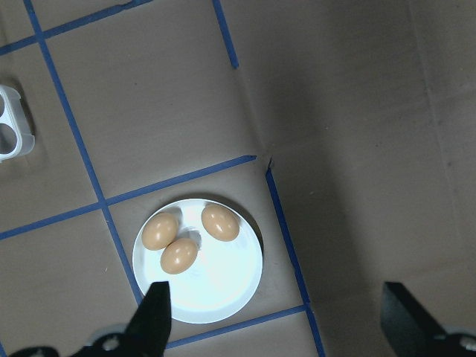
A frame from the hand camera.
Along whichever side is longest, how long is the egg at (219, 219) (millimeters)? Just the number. 57
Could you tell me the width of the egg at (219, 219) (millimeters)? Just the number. 41
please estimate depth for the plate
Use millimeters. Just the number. 505
